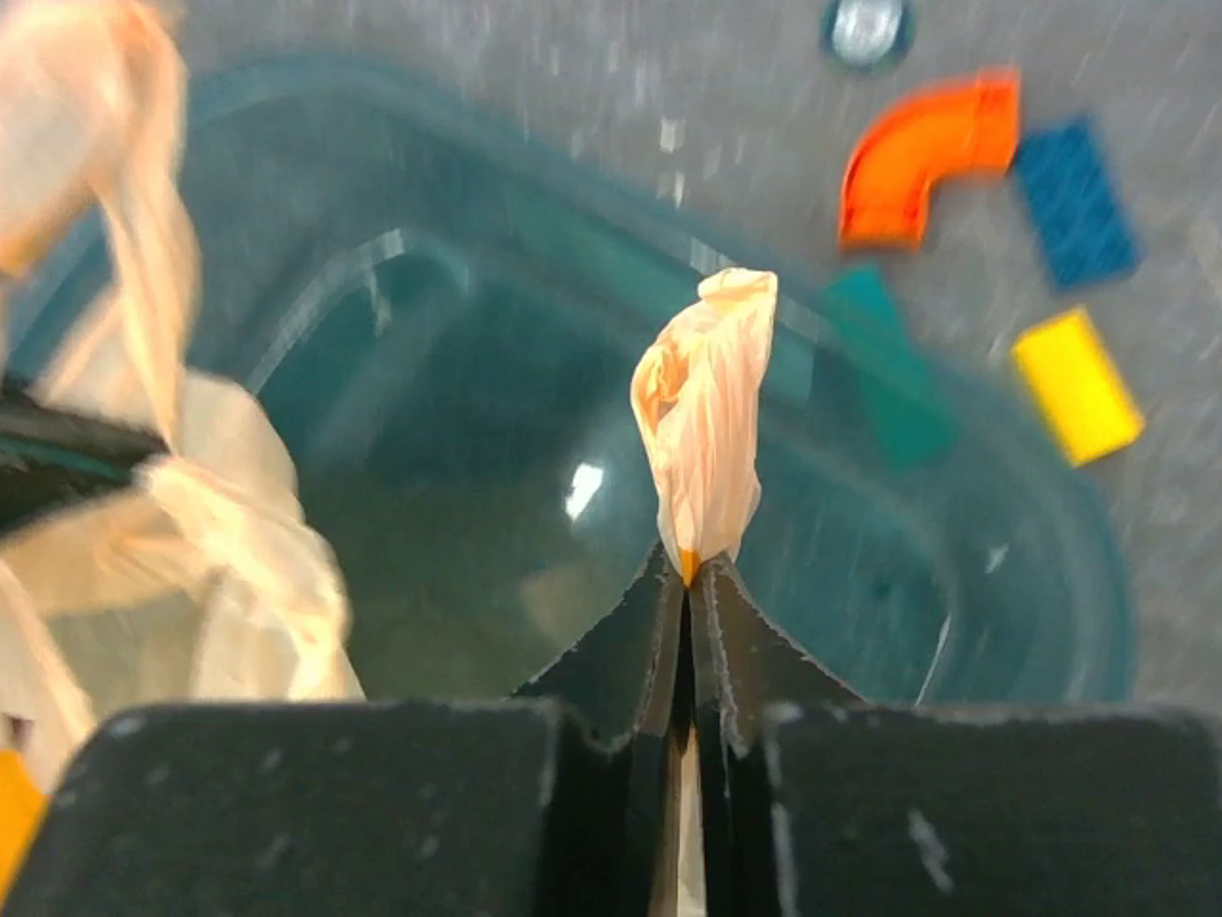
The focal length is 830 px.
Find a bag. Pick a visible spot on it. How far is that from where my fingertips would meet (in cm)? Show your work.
Where the fingertips would meet: at (690, 556), depth ~ 14.9 cm
Bag: at (703, 363), depth ~ 12.8 cm
Ahead = object depth - fingertip depth = 12.8 - 14.9 = -2.1 cm
Right of the fingertips ~ 0.2 cm
Down from the fingertips ~ -3.2 cm
Straight-line distance = sqrt(ahead**2 + right**2 + down**2) = sqrt((-2.1)**2 + 0.2**2 + (-3.2)**2) = 3.8 cm
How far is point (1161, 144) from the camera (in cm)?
31.8
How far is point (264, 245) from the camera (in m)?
0.366
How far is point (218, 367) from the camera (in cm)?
36.0
